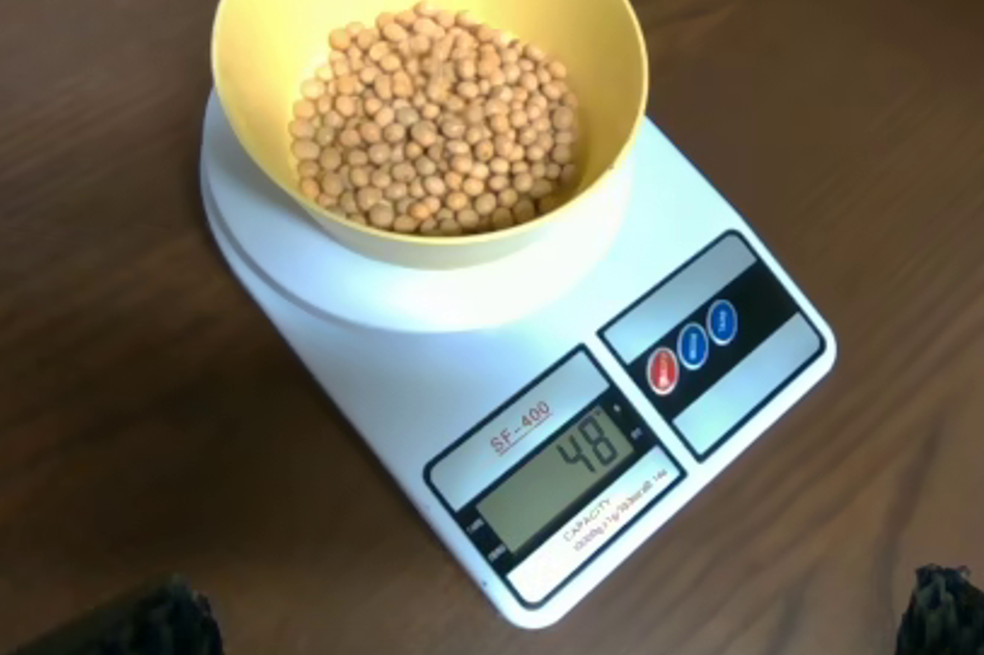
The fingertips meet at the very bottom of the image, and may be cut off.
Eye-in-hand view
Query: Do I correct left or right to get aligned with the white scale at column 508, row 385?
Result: Left.
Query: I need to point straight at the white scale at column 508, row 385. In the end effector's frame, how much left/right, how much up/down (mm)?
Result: Left by 18 millimeters / down by 49 millimeters.
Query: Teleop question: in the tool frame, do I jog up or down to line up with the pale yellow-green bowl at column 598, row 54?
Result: Up.
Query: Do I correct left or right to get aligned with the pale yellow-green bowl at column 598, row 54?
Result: Right.
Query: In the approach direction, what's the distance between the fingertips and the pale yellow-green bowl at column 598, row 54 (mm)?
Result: 197 millimeters.
